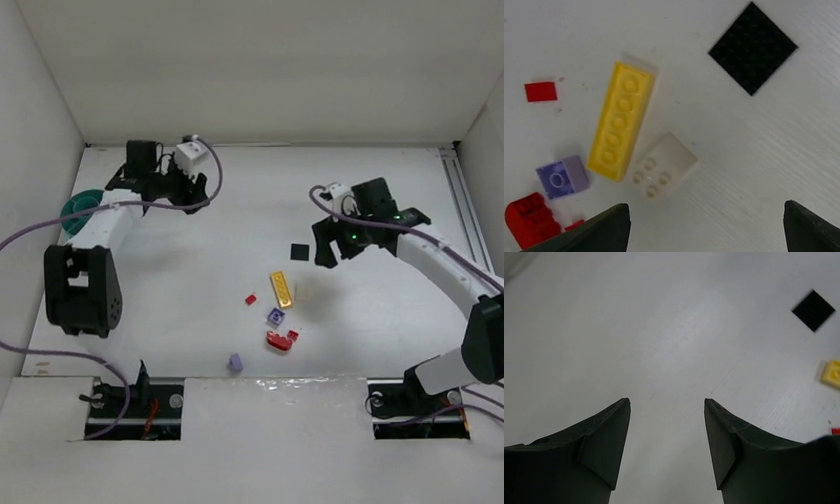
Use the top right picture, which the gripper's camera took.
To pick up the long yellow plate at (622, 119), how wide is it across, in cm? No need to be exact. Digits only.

3

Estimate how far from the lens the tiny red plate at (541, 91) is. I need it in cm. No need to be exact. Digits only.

27

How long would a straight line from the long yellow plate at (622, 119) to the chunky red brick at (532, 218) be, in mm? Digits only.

129

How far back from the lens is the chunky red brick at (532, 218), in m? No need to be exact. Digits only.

0.28

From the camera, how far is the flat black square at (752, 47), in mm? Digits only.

227

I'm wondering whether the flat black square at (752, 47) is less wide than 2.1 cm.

No.

